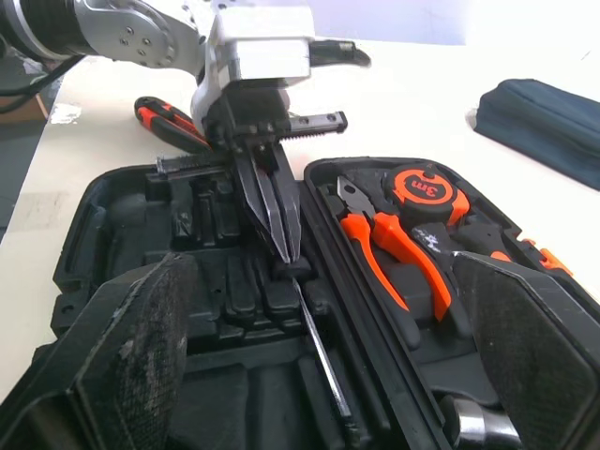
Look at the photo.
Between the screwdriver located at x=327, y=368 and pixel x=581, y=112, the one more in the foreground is the screwdriver located at x=327, y=368.
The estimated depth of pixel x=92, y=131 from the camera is 33.7 cm.
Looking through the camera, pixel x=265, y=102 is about 21.3 cm away.
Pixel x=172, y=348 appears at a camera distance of 7.9 cm.
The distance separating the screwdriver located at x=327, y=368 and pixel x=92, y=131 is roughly 30.5 cm.
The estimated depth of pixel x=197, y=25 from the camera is 24.8 cm.
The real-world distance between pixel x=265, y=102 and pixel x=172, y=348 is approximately 16.6 cm.
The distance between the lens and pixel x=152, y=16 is 24.4 cm.
